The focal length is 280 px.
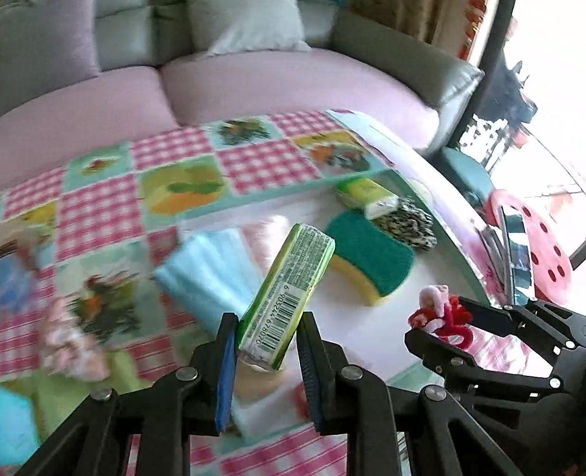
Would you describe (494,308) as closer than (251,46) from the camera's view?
Yes

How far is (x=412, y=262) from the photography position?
0.278 meters

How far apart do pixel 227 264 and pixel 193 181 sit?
0.630 feet

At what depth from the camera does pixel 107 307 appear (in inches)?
8.98

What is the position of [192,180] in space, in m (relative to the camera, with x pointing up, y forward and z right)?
(0.078, 0.354, -0.133)

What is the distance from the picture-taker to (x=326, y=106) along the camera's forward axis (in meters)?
0.577

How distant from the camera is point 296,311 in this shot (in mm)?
111

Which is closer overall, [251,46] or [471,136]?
[251,46]

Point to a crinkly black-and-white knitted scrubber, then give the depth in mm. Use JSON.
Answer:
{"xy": [408, 221], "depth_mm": 310}

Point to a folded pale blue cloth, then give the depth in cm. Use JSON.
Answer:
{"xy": [211, 273], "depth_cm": 19.5}

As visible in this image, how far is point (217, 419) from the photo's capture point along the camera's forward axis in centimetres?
6.3

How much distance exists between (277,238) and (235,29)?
79.2cm

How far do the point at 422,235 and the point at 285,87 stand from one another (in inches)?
19.03

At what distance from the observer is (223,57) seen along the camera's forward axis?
2.311 feet

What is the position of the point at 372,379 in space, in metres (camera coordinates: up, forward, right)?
(-0.042, 0.074, 0.025)

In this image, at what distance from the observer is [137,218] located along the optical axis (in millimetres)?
301

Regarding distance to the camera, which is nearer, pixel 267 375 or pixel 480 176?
pixel 267 375

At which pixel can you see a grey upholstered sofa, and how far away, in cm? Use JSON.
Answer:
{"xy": [168, 28], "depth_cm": 69.6}

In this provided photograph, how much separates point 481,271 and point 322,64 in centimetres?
74.1

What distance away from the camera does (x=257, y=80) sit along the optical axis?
1.983ft
